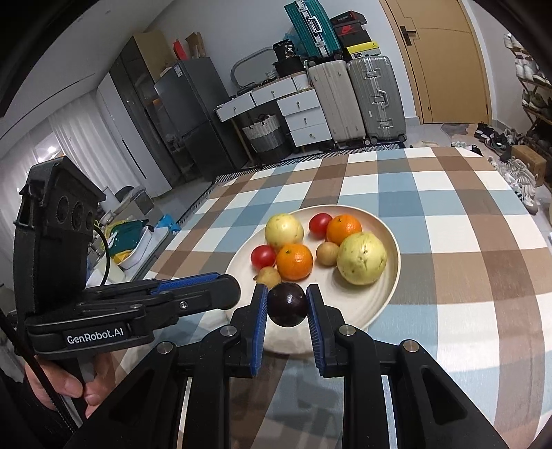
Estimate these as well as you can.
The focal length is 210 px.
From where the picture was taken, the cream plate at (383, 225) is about 0.22 metres away.
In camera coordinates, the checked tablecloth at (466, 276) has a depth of 0.16 metres.
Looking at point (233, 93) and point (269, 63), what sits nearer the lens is point (269, 63).
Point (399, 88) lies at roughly 1.47 metres from the camera.
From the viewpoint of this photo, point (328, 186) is 0.38 metres away.
